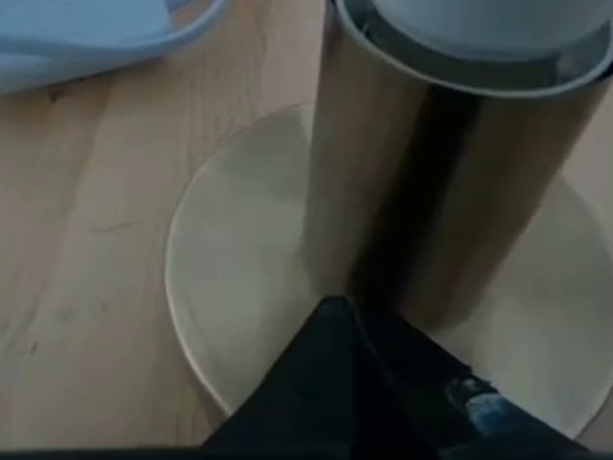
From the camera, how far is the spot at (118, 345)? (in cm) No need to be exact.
13cm
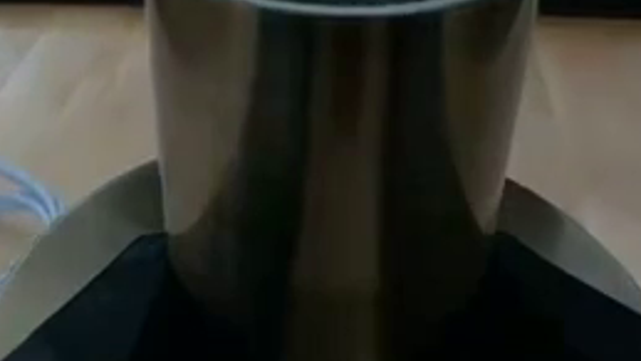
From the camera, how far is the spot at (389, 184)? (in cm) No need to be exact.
8cm
